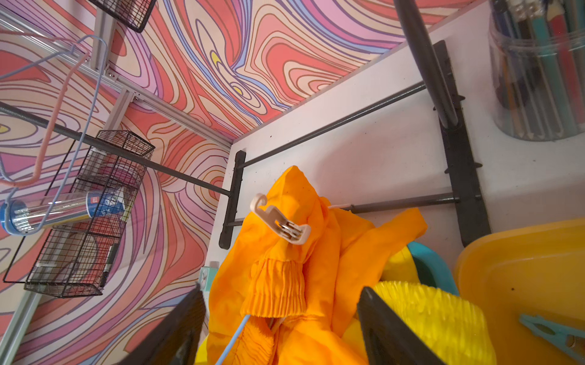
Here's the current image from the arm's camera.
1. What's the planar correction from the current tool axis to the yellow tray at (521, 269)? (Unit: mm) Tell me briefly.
Go 248 mm to the right and 83 mm down.
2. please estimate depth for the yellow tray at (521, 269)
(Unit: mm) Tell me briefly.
It's about 213 mm away.
